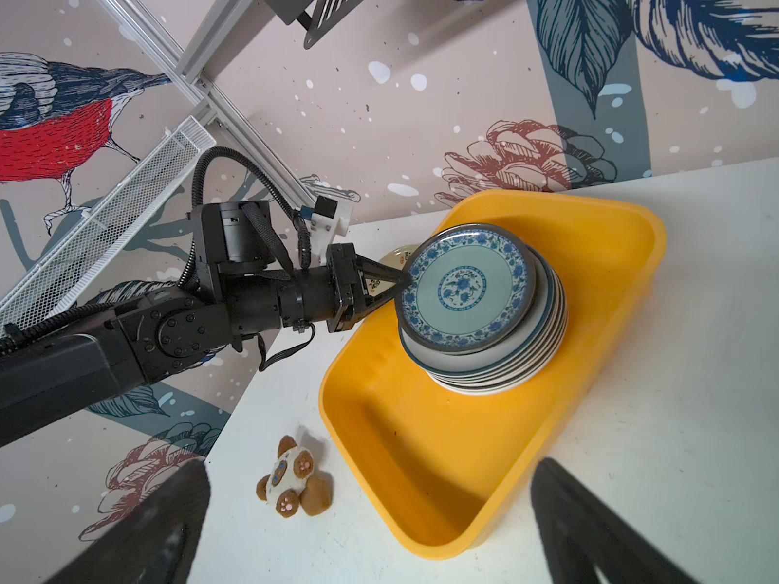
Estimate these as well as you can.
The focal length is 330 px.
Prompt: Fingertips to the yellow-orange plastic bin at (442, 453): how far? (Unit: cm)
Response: 29.4 centimetres

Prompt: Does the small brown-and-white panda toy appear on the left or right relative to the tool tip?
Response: left

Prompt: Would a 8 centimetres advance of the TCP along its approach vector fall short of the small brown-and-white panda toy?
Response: yes

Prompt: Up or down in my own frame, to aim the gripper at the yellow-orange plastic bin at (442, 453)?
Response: down

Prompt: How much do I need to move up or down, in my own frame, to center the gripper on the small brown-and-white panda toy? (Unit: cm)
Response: 30.6 centimetres down

